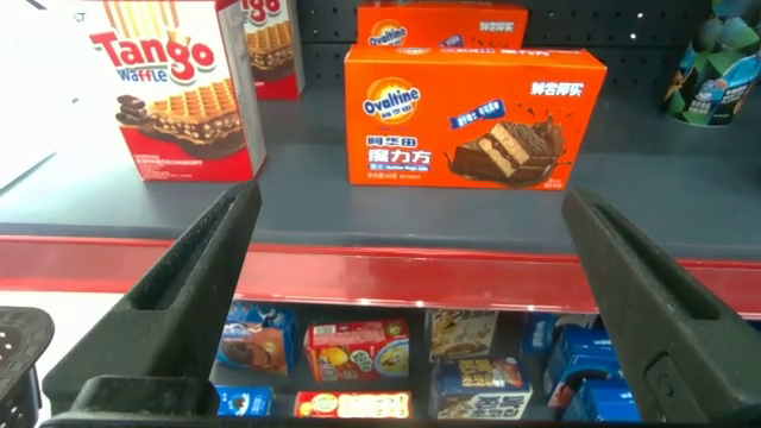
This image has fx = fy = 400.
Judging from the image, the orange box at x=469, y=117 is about 16.6 cm long.
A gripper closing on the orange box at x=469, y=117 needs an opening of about 9.9 cm.
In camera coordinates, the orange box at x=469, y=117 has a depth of 27.1 cm.
